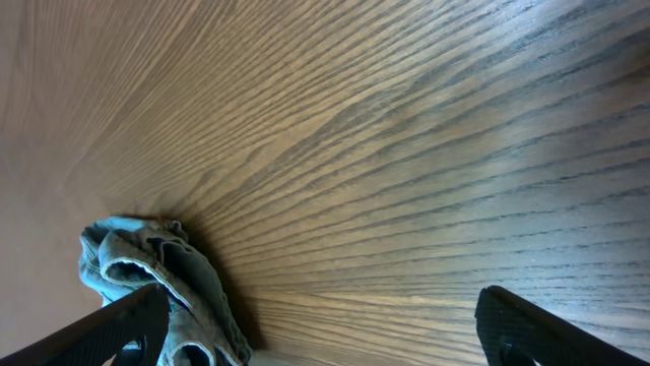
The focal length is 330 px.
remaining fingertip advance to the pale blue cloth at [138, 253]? Estimated 17.1 centimetres.
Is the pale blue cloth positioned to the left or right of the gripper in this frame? left
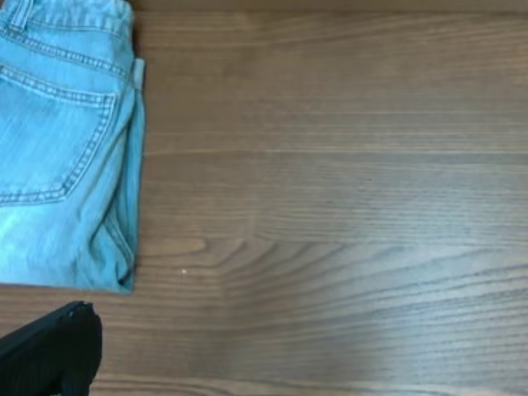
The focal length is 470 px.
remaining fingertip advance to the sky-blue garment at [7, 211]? Estimated 26.7 centimetres.
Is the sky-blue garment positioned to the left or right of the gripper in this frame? left
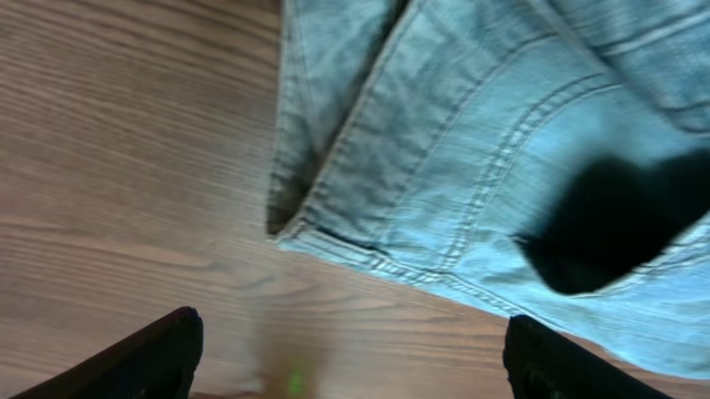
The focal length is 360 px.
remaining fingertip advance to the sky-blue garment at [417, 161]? Estimated 10.7 centimetres.
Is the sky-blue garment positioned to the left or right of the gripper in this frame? right
